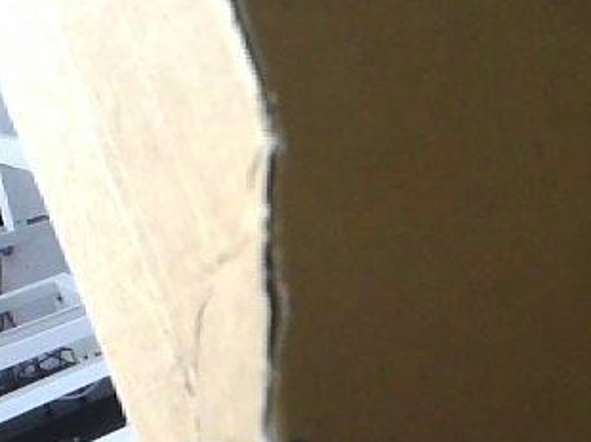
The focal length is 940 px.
Question: Under 1.2 meters from the camera, the spot at pixel (58,334)?
Answer: no

Question: What is the distance between the camera and the spot at pixel (487,44)?
Answer: about 0.22 meters

Question: Compute the depth of the spot at pixel (23,241) in camera coordinates.
Answer: about 3.00 meters

Question: what is distance of the spot at pixel (27,389) to the camera
Answer: about 2.05 meters

Question: Please compute the straight-line distance between the spot at pixel (58,334) and the spot at pixel (75,374).
Answer: about 0.14 meters

Question: How far apart are the spot at pixel (23,241) and the spot at pixel (27,389) in real space, point to point?
Answer: about 1.04 meters

Question: What's the z-distance of the spot at pixel (75,374) from the camera?
Answer: about 2.11 meters

